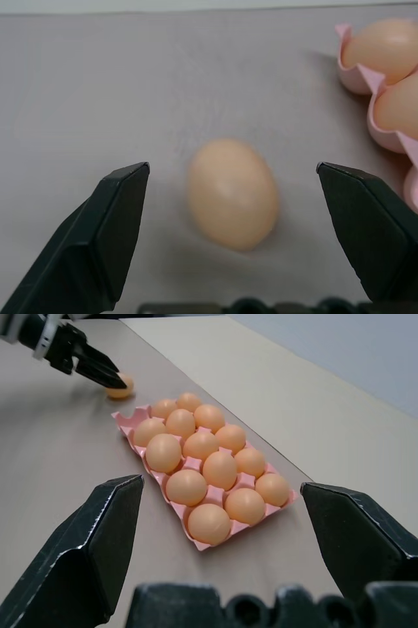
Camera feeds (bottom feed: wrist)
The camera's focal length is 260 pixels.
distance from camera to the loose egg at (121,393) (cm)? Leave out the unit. 40.5
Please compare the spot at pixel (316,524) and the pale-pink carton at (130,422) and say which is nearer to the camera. spot at pixel (316,524)
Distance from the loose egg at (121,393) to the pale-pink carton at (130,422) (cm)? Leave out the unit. 7.7
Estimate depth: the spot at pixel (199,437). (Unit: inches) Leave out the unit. 12.0
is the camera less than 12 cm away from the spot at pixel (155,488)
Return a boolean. False
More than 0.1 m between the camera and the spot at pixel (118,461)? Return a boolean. True
